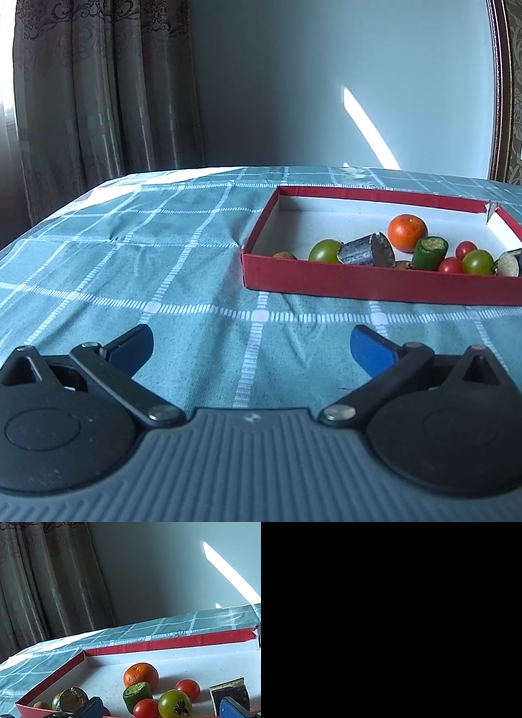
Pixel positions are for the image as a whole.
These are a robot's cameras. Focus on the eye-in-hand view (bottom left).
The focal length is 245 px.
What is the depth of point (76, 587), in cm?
125.8
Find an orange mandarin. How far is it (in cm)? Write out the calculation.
Pixel: (141, 675)
Opposite edges: (124, 673), (158, 678)
Apparent size = sqrt((158 - 124)^2 + (678 - 673)^2) = 34 px
Actual size: about 4.5 cm
Distance from the camera = focal length * actual size / apparent size = 245 * 4.5 / 34 = 32.4 cm
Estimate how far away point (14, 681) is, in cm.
46.8
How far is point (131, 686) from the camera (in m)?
0.279
